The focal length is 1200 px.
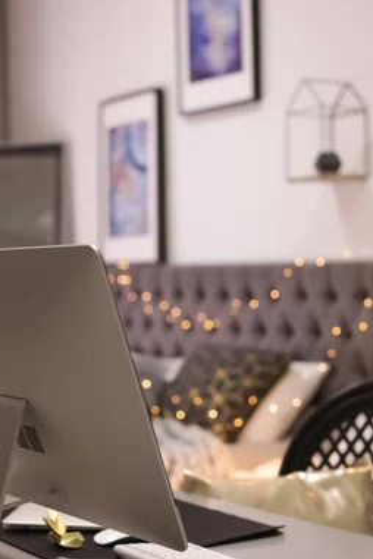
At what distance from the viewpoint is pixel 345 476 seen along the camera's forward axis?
6.76 feet

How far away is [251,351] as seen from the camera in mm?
4067

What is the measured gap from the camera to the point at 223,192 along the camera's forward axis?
457 cm

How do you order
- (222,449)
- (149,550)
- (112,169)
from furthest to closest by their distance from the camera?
(112,169)
(222,449)
(149,550)

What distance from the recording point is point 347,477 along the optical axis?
206 centimetres

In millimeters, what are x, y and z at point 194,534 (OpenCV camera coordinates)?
(12, 374, 1742)

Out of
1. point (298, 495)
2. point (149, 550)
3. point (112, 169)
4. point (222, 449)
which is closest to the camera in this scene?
point (149, 550)

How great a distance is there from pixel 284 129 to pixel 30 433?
2.91 m

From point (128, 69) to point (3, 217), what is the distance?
114 centimetres

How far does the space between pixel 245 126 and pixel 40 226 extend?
66.3 inches

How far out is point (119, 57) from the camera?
5297 mm

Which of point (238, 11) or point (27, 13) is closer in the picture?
point (238, 11)

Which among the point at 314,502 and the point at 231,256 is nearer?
the point at 314,502

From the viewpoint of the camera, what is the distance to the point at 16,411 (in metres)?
1.47

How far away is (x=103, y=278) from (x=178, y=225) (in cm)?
357

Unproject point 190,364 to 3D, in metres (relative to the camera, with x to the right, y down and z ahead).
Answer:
(0.01, 0.30, 4.20)

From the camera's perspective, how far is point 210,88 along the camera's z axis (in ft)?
15.1

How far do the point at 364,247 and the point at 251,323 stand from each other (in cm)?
56

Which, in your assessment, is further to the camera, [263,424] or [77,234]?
[77,234]

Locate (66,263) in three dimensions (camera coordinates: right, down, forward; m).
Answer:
(-0.13, -0.02, 1.35)

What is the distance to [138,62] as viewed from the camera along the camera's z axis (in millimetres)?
5148

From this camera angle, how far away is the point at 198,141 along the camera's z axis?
4.73 metres

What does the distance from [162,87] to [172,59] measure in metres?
0.13
